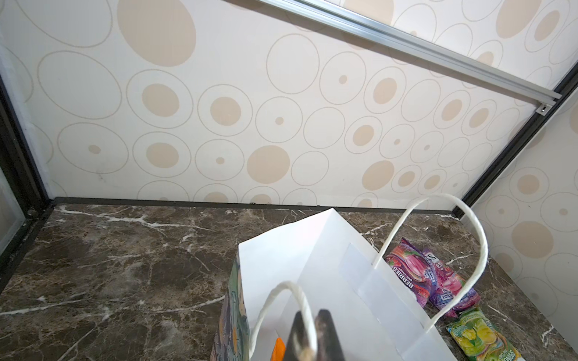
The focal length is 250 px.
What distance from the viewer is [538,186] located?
2.220 feet

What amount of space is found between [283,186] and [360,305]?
0.434m

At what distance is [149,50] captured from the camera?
1.377 feet

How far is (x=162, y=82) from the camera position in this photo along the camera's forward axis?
453mm

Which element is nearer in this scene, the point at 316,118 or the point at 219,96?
the point at 219,96

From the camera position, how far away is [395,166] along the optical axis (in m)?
0.706

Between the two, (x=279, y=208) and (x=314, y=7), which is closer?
(x=314, y=7)

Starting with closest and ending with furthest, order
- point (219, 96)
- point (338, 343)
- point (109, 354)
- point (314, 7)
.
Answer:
point (338, 343) → point (109, 354) → point (314, 7) → point (219, 96)

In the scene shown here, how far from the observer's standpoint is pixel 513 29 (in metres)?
0.508

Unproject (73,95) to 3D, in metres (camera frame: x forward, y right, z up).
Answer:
(0.439, -0.351, 0.131)

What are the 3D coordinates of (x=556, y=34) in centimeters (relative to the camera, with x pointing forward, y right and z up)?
(53.6, 64.5, 33.0)

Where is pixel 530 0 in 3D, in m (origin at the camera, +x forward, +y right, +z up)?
(0.476, 0.512, 0.357)

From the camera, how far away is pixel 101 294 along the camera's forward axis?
405mm

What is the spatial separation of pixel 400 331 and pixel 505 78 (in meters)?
0.657

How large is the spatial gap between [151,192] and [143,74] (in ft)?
0.808

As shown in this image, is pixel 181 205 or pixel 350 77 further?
pixel 181 205

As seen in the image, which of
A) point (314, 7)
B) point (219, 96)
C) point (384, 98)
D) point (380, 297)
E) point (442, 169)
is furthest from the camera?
point (442, 169)

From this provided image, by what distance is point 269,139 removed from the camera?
1.864 ft

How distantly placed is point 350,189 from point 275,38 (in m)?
0.436

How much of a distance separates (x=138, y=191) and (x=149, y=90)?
0.728 ft

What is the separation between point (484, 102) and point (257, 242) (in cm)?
73.5

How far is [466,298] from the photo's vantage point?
21.09 inches

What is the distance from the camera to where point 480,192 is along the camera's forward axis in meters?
0.824
